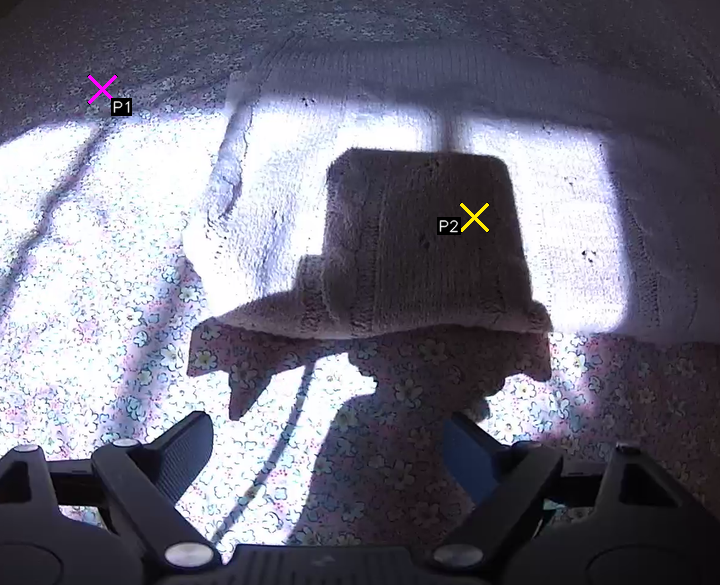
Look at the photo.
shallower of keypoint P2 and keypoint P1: keypoint P2
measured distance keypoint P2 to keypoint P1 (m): 0.322
